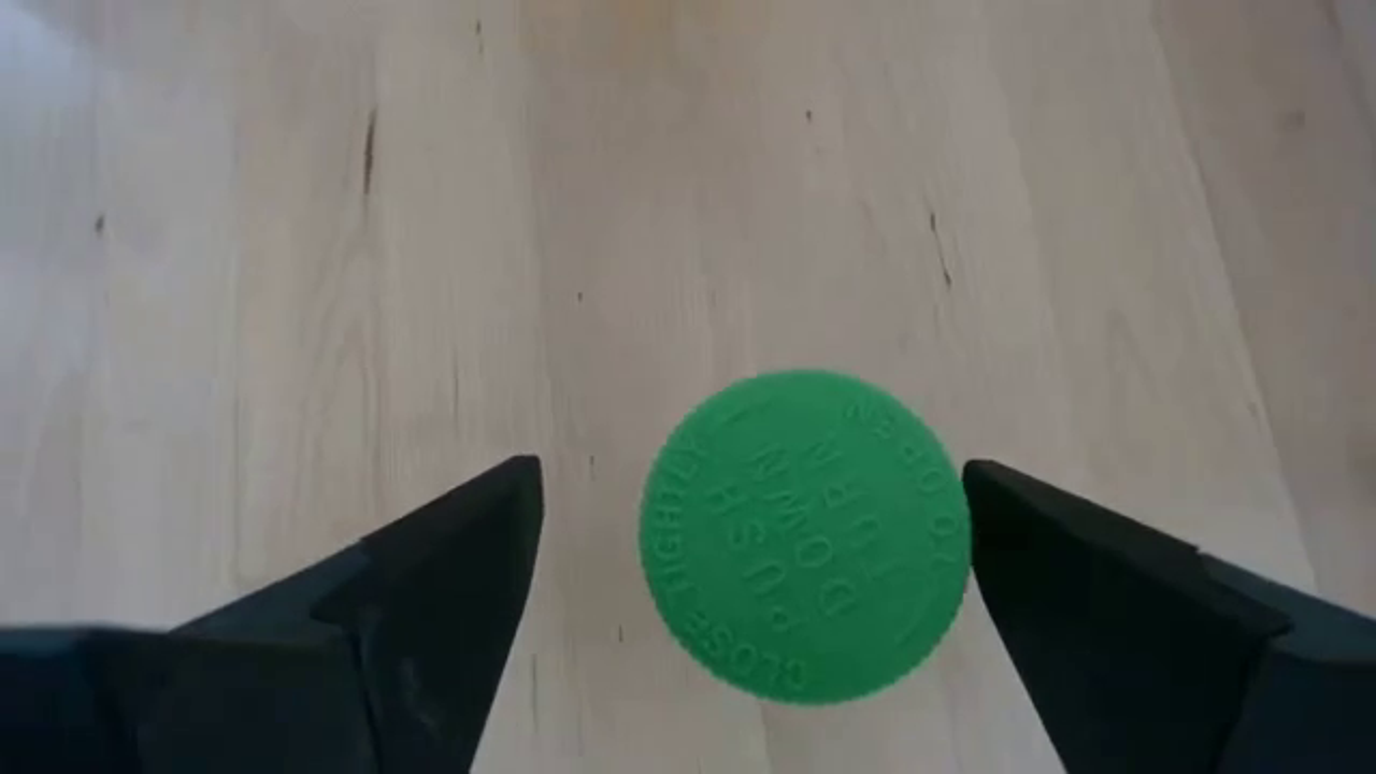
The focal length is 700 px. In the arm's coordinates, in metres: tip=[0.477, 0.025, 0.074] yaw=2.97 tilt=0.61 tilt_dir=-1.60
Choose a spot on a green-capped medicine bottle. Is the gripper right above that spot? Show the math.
Green-capped medicine bottle: pixel (807, 534)
Going straight down, the gripper lands at: (752, 498)
Offset right in the image ≈ 0.006 m
Offset up in the image ≈ -0.006 m
Image right, in the arm's axes = (cos(yaw), sin(yaw)) = (cos(2.97), sin(2.97)) = (-0.985, 0.171)
Image up, in the arm's axes = (-sin(yaw), cos(yaw)) = (-0.171, -0.985)
Move = offset right * image right + offset up * image up = 0.006 * (-0.985, 0.171) + (-0.006) * (-0.171, -0.985) = (-0.005, 0.007) m
Target = tip + move = (0.477, 0.025) + (-0.005, 0.007) = (0.472, 0.032) m
Distance to move = sqrt((-0.005)^2 + 0.007^2) = 0.009 m
Lined up (within 0.02 m)? 0.009 < 0.02, so yes
